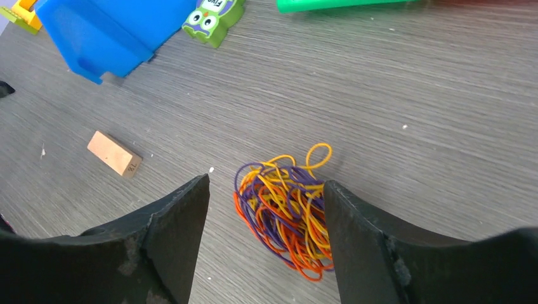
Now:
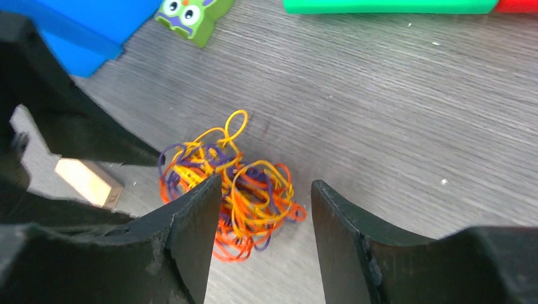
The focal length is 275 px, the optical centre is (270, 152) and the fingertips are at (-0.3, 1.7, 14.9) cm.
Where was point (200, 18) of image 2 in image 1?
[215, 24]
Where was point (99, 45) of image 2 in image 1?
[136, 47]
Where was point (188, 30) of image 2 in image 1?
[206, 33]
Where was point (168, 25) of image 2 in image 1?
[191, 31]
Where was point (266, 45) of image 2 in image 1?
[265, 42]
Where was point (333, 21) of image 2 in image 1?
[316, 21]
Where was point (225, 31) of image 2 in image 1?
[234, 35]
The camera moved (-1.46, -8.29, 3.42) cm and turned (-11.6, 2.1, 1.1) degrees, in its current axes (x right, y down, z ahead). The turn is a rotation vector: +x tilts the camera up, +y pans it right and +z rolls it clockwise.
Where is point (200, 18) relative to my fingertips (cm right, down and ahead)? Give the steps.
Match in image 1: (215, 24)
Lens distortion: small
With the camera's turn undone = (215, 24) rotated by (11.6, -2.1, -1.1) degrees = (193, -52)
Shift in y = -52 - 18 = -70 px
Pixels from centre = -52 - 152 = -204 px
Depth = (focal length × move down - pixels from centre × move ahead) / shift = (275 × (-8.29) - (-204) × 3.42) / (-70) = (-2279.75 - (-697.68)) / (-70) = -1582.07 / (-70) = 22.6 cm
Right of the camera ≈ -5.8 cm
Down from the camera ≈ -11.2 cm
From the fingertips = (right, down, depth) - fingertips = (-5.8, -11.2, 22.6) - (-0.3, 1.7, 14.9) = (-5.5, -12.9, 7.7) cm
Between the fingers? no
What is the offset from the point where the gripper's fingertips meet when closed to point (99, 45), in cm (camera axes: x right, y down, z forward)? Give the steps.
Match in image 1: (136, 47)
Lens distortion: small
With the camera's turn undone = (136, 47) rotated by (11.6, -2.1, -1.1) degrees = (105, -23)
Shift in y = -23 - 45 = -68 px
Pixels from centre = -23 - 152 = -175 px
Depth = (focal length × move down - pixels from centre × move ahead) / shift = (275 × (-8.29) - (-175) × 3.42) / (-68) = (-2279.75 - (-598.5)) / (-68) = -1681.25 / (-68) = 24.7 cm
Right of the camera ≈ -15.6 cm
Down from the camera ≈ -9.8 cm
From the fingertips = (right, down, depth) - fingertips = (-15.6, -9.8, 24.7) - (-0.3, 1.7, 14.9) = (-15.3, -11.5, 9.8) cm
Between the fingers? no
